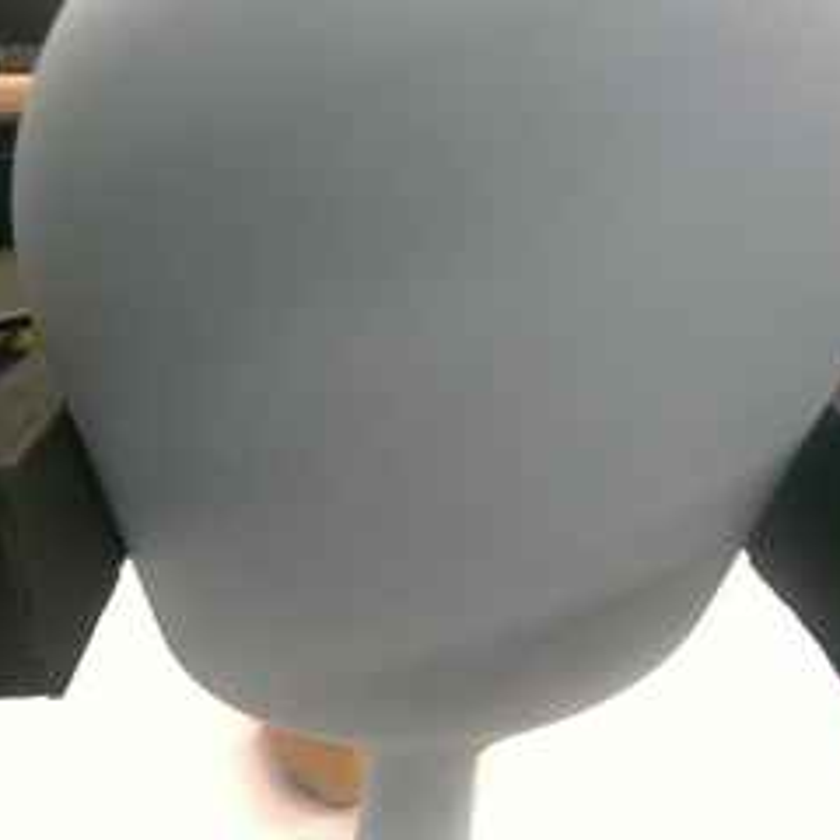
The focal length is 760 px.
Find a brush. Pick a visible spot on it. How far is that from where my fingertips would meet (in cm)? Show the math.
Where the fingertips would meet: at (429, 387), depth ≈ 10.8 cm
Brush: at (460, 351), depth ≈ 6.1 cm
Forward = object depth − fingertip depth = 6.1 − 10.8 = -4.7 cm
Right of the fingertips ≈ 0.0 cm
Down from the fingertips ≈ -0.1 cm
Total distance = √(forward² + right² + down²) = √((-4.7)² + 0.0² + (-0.1)²) = 4.7 cm
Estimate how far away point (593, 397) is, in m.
0.06
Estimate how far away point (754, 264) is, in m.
0.06
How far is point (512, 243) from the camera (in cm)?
5.7
